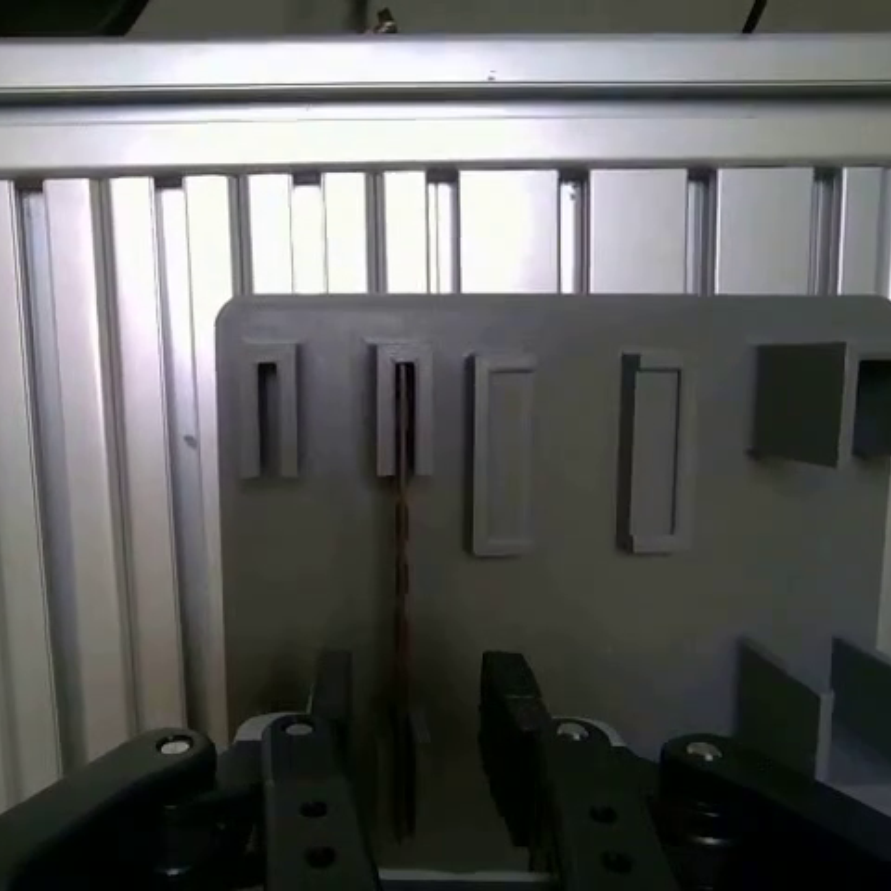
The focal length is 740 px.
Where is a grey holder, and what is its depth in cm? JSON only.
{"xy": [832, 400], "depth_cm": 18.6}
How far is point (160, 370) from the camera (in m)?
0.216
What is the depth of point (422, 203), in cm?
21.5
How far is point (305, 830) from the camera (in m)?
0.085
